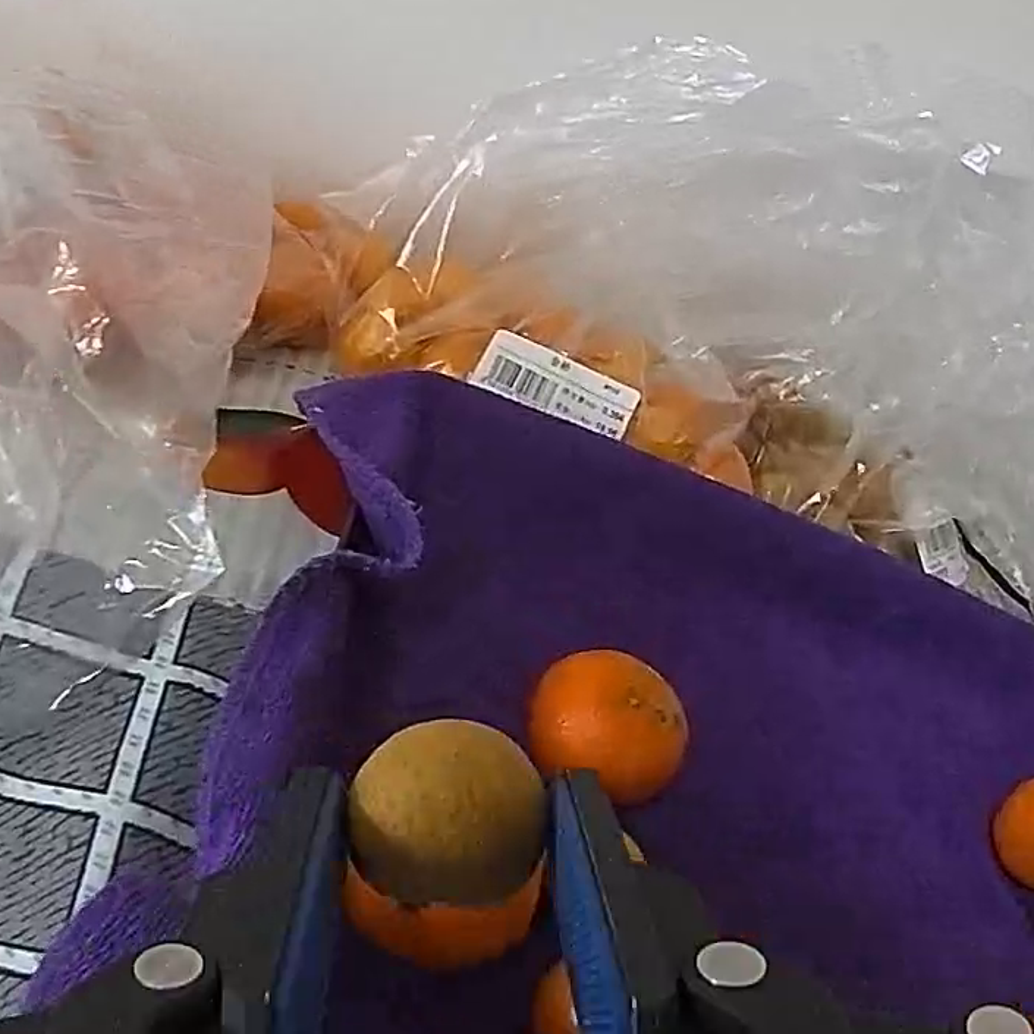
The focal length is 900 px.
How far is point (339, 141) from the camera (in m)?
0.35
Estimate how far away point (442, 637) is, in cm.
24.6
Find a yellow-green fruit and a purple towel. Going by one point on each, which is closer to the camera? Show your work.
Yellow-green fruit: at (446, 814), depth ≈ 11.0 cm
Purple towel: at (870, 709), depth ≈ 28.6 cm
Compare the depths: 11.0 < 28.6
Closer: yellow-green fruit
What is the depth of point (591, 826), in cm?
10.2
